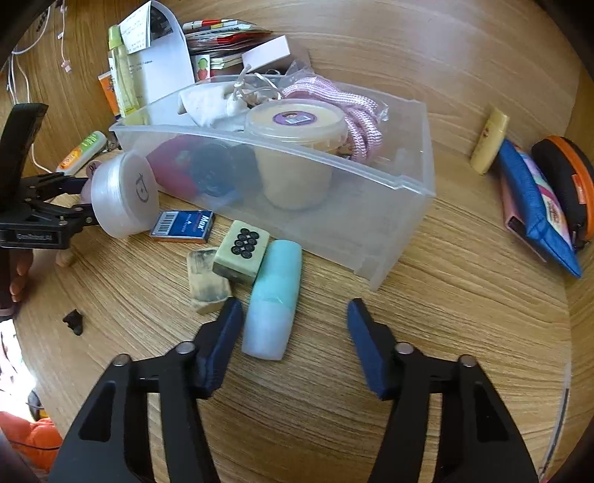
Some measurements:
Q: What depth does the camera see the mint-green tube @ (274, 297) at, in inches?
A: 5 in
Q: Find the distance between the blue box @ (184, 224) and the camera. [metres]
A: 0.16 m
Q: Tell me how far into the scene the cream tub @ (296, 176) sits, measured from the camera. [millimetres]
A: 103 mm
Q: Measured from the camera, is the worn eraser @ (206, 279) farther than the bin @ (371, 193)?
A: Yes
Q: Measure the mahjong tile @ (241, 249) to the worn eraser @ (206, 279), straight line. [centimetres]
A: 3 cm
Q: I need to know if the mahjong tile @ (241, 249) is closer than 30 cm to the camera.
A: Yes
